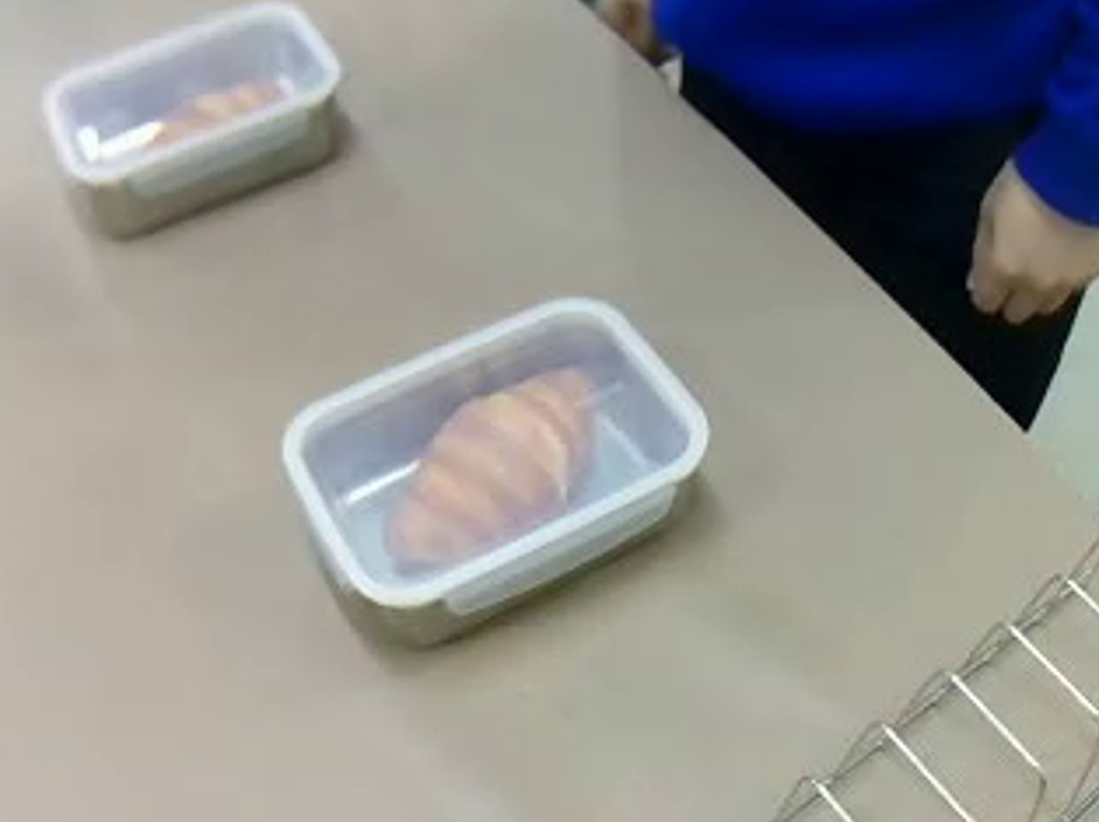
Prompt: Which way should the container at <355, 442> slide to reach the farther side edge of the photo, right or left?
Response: right

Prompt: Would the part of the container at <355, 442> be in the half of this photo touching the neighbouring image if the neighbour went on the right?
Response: no

